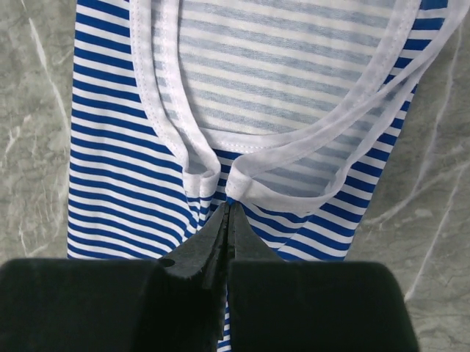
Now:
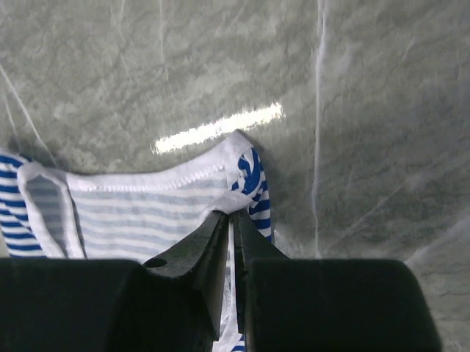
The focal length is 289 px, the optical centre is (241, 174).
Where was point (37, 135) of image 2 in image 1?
out of view
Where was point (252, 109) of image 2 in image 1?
out of view
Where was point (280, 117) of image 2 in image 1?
out of view
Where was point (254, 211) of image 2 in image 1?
moved
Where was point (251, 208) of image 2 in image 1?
moved
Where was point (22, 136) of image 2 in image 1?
out of view
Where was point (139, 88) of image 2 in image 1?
out of view
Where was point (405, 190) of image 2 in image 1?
out of view
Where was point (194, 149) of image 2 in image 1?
out of view
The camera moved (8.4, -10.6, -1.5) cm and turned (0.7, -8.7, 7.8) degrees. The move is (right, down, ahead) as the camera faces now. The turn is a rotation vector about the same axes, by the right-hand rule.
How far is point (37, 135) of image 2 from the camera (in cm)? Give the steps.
Match in image 1: out of view, so can't triangulate
Estimated depth ≈ 18.9 cm
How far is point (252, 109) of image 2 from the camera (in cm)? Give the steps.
Match in image 1: out of view, so can't triangulate
Estimated depth ≈ 13.8 cm
